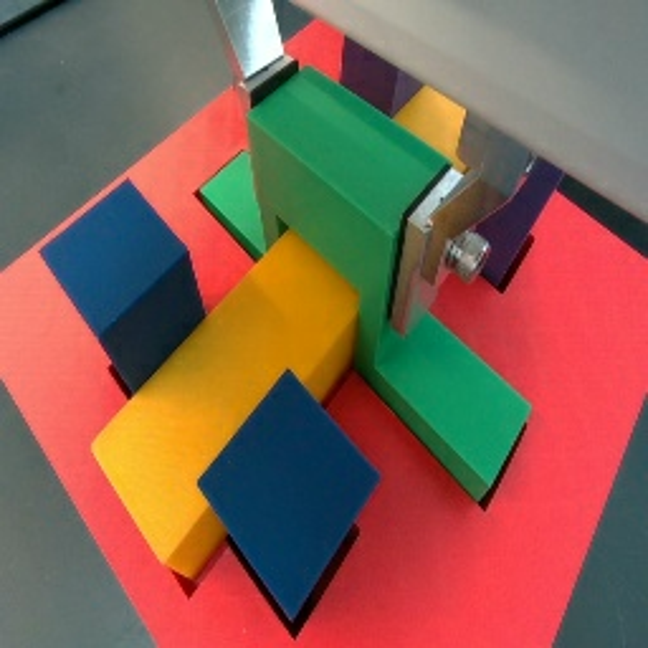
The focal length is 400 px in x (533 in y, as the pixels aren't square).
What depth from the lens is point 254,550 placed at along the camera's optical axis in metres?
0.081

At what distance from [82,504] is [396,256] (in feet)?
0.403

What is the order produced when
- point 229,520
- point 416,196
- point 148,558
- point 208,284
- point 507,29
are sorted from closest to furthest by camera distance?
point 507,29 → point 229,520 → point 416,196 → point 148,558 → point 208,284

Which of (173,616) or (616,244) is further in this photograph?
(616,244)

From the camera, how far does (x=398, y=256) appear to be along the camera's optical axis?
11.4 centimetres

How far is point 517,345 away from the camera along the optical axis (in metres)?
0.168

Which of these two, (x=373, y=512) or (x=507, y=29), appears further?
(x=373, y=512)

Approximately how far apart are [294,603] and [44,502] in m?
0.166

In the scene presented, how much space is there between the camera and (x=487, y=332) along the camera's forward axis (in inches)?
6.66

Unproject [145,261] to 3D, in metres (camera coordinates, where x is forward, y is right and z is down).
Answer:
(0.108, -0.047, -0.013)

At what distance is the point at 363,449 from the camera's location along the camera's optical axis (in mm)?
148

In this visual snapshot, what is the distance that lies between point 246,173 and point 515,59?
5.93 inches

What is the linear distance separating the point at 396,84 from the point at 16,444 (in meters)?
0.220

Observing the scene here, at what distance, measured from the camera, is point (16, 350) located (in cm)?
15.6

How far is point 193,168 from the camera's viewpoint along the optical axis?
0.648 feet

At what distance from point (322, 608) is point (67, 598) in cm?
12.1

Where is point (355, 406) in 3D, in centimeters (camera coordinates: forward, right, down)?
(15.4, 1.5, 2.4)

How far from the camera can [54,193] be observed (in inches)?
9.98

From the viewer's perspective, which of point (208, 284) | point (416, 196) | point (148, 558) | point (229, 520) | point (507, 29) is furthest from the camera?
point (208, 284)

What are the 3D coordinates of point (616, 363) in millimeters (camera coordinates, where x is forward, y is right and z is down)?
(166, 127, 13)

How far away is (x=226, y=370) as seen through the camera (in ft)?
0.404

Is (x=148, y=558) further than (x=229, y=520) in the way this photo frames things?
Yes

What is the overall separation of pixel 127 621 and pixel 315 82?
182 mm
